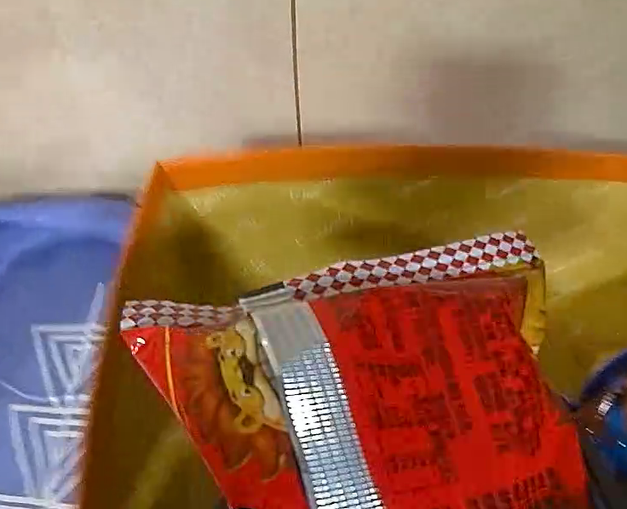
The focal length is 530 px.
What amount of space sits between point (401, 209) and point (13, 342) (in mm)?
283

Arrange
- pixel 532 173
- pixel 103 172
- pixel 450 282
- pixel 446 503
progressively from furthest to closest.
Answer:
pixel 103 172 → pixel 532 173 → pixel 450 282 → pixel 446 503

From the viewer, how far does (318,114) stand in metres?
0.347

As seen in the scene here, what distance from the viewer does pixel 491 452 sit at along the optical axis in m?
0.080

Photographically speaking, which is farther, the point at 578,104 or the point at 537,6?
the point at 578,104

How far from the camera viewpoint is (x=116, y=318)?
0.193 m

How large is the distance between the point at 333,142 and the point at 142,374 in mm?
220

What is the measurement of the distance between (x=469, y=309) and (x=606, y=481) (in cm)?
4.3

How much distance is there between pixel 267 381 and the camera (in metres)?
0.084

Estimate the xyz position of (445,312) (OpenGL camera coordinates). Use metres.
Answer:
(0.024, -0.011, -0.095)

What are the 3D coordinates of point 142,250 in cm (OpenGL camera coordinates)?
(-7.6, 0.3, -22.3)

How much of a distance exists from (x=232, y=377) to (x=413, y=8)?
10.72 inches

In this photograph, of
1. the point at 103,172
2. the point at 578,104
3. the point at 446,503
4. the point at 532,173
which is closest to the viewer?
the point at 446,503

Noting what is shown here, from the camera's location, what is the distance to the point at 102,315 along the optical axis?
337 mm

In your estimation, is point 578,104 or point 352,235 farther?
point 578,104

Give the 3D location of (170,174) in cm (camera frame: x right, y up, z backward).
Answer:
(-7.1, 3.9, -25.1)

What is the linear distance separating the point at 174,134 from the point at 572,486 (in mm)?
336

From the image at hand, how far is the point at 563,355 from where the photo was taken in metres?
0.289

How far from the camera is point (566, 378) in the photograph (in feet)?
0.914

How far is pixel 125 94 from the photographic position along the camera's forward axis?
32.8cm

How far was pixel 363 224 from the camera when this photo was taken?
279mm

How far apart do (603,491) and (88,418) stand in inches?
6.15

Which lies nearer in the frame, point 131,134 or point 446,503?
point 446,503
